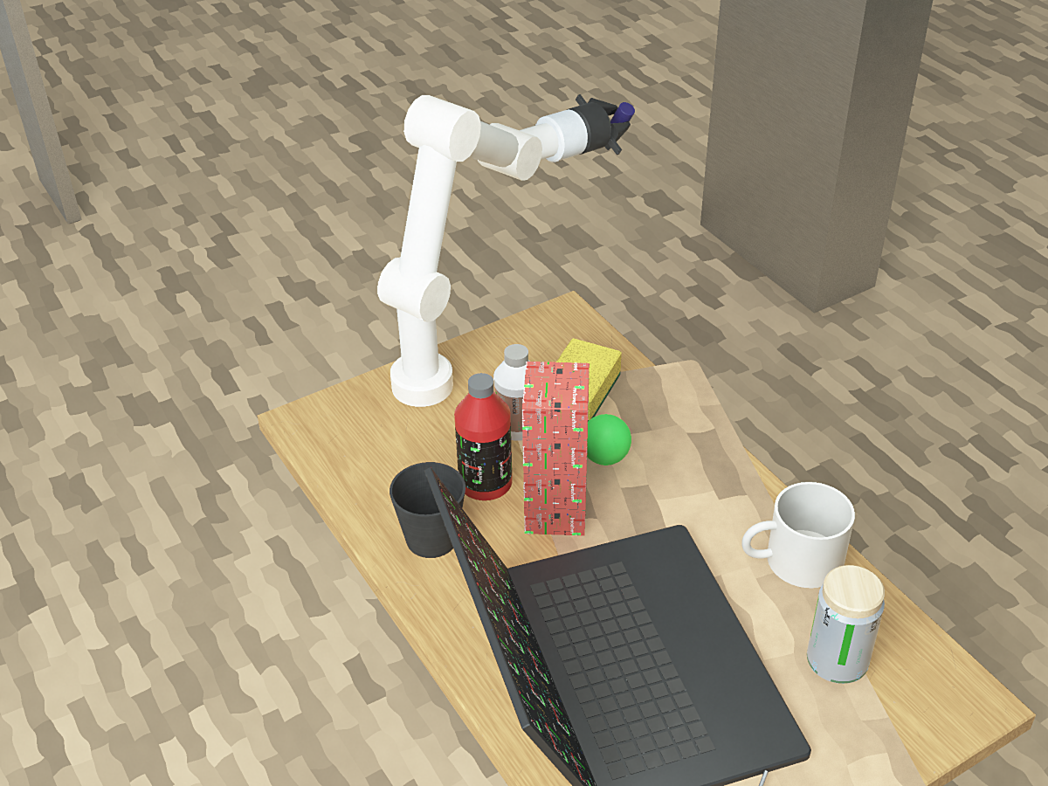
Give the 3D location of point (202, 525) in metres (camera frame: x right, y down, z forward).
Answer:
(-0.628, 0.258, 2.579)

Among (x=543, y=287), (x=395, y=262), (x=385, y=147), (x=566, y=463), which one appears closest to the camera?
(x=566, y=463)

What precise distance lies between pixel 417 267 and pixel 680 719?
0.630m

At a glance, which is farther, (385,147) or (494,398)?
(385,147)

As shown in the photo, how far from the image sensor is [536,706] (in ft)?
3.992

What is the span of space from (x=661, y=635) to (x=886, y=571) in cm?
115.4

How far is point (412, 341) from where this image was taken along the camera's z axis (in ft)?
5.544

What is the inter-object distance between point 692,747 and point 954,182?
2495mm

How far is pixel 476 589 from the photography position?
125.2 centimetres

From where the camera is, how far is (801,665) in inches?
56.07

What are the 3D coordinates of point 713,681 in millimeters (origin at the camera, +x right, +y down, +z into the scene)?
(201, 305, 1396)

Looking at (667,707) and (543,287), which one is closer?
(667,707)

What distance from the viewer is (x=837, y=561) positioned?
1.489 meters

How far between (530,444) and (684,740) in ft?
1.178

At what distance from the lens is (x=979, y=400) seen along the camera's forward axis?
281.9cm

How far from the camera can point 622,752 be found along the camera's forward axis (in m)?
1.332

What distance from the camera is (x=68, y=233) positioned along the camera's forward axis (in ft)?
10.943
